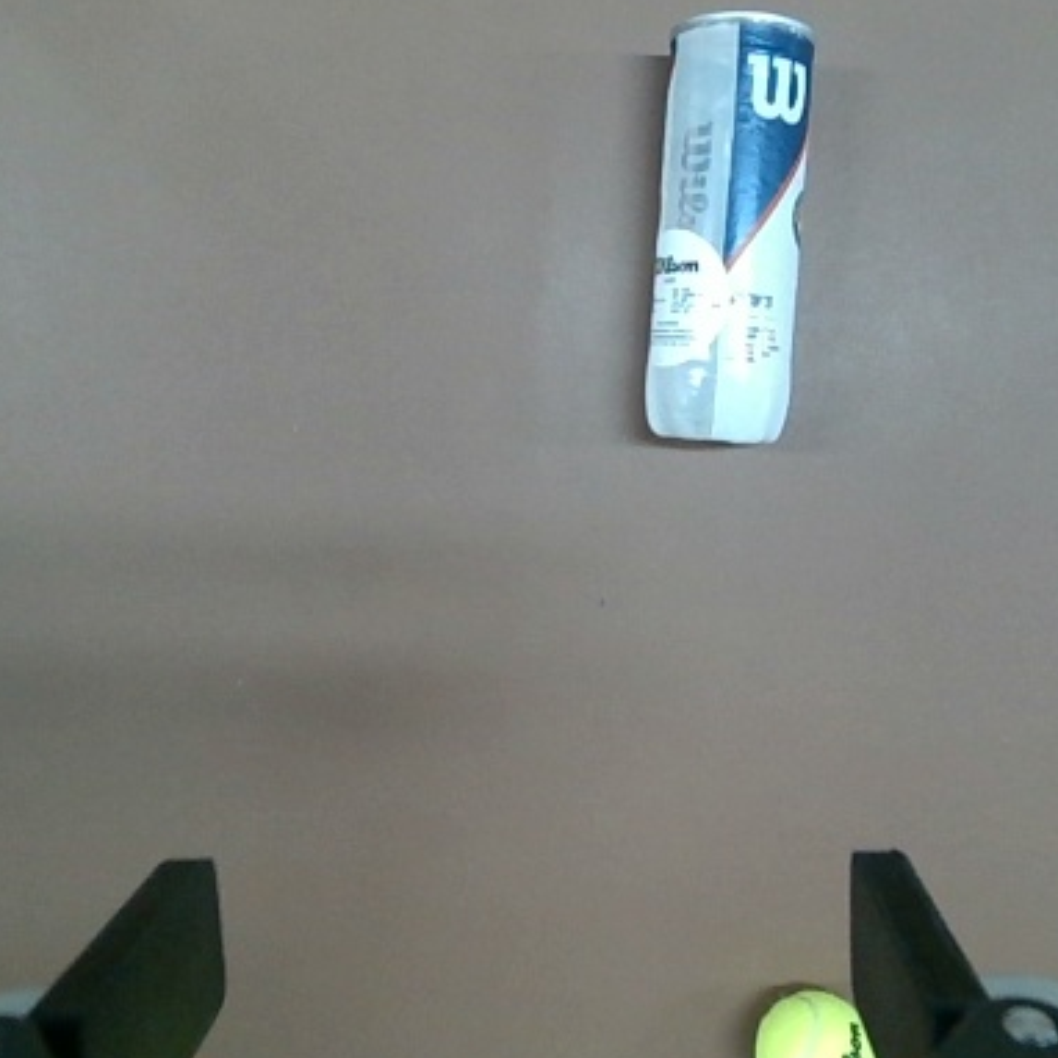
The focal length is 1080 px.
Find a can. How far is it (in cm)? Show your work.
Pixel: (740, 81)
Opposite edges: (714, 441), (745, 13)
Span in pixels = sqrt((745 - 714)**2 + (441 - 13)**2) = 429 px
True span ~ 21.0 cm
Depth = focal length * true span / span in pixels = 1080 * 21.0 / 429 = 52.9 cm
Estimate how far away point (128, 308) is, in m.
0.585
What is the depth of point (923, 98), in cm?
59.5
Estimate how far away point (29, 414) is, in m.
0.587
